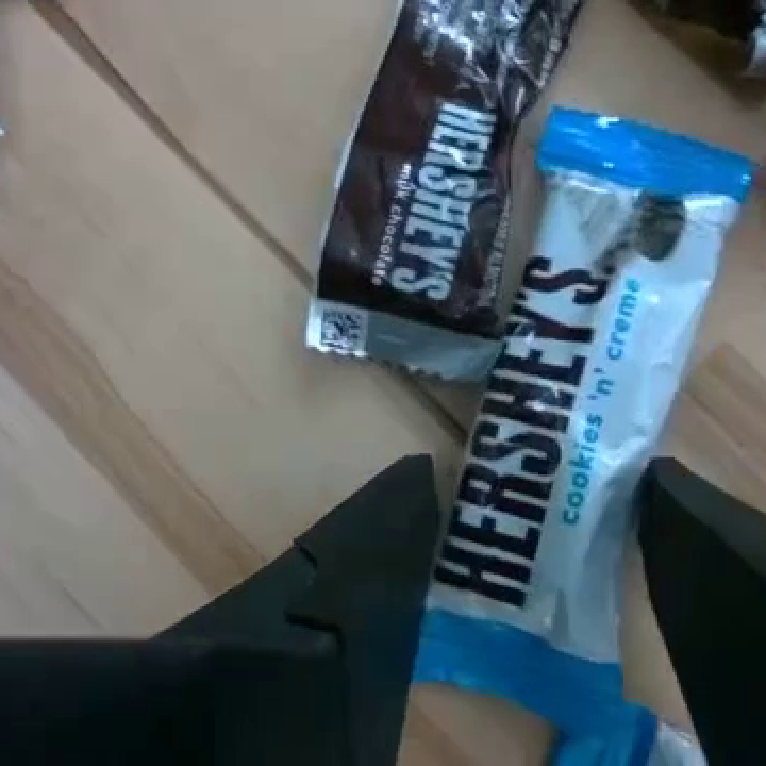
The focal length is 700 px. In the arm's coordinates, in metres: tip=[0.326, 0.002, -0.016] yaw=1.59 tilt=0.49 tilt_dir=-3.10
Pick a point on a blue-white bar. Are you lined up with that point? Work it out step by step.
Blue-white bar: pixel (586, 437)
Going straight down, the gripper lands at: (550, 496)
Offset right in the picture ≈ 0.004 m
Offset up in the picture ≈ 0.009 m
Picture right, in the arm's axes = (cos(yaw), sin(yaw)) = (cos(1.59), sin(1.59)) = (-0.019, 1.000)
Picture up, in the arm's axes = (-sin(yaw), cos(yaw)) = (-1.000, -0.019)
Move = offset right × picture right + offset up × picture up = 0.004 × (-0.019, 1.000) + 0.009 × (-1.000, -0.019) = (-0.009, 0.004) m
Goal = tip + move = (0.326, 0.002) + (-0.009, 0.004) = (0.317, 0.006) m
Length of the move = √((-0.009)² + 0.004²) = 0.010 m
Lined up (within 0.02 m)? 0.010 < 0.02, so yes
